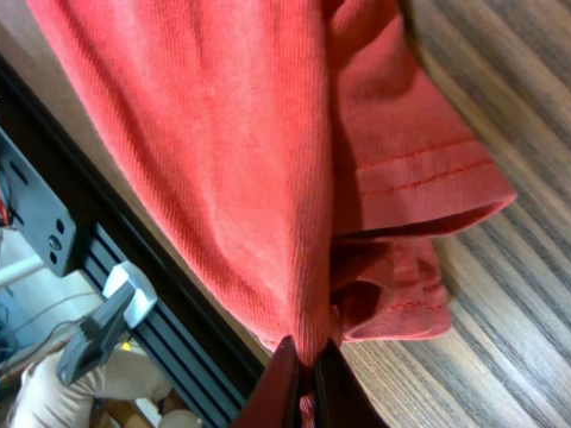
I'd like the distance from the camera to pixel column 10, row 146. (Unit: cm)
About 19.7 centimetres.
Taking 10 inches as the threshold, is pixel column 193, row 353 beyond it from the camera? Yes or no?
No.
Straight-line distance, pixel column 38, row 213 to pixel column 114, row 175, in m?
About 0.046 metres.
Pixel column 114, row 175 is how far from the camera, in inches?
About 8.0 inches.
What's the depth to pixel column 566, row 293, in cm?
About 9.9 centimetres.
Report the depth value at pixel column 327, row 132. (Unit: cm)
About 8.7 centimetres.
